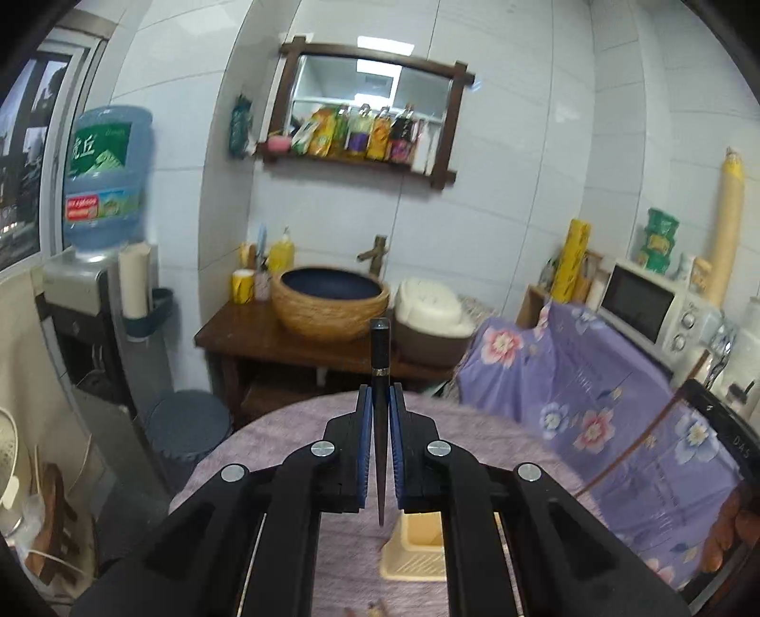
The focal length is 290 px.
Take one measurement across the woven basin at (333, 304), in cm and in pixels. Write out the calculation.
Physical span ≈ 34.9 cm
Edge pixels: (271, 302), (386, 307)
Span in the image = √((386 − 271)² + (307 − 302)²) = 115 px
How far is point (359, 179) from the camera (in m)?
1.029
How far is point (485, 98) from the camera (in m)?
0.898
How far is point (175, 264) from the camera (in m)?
0.704
